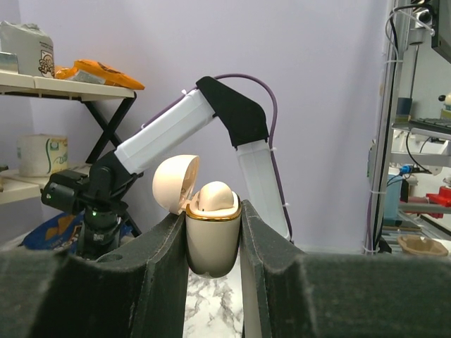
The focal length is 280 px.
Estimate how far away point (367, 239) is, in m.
0.761
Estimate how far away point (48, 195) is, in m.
0.480
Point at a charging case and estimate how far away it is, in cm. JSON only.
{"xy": [212, 230], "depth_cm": 10.1}
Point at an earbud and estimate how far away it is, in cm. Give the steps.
Pixel: (215, 193)
Endpoints: (198, 196), (232, 196)
Span in pixels = 232 − 198 = 34 px
Actual span ≈ 1.5 cm
Distance = focal length × actual span ÷ span in pixels = 280 × 1.5 ÷ 34 = 12.4 cm
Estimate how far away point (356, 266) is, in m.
0.034
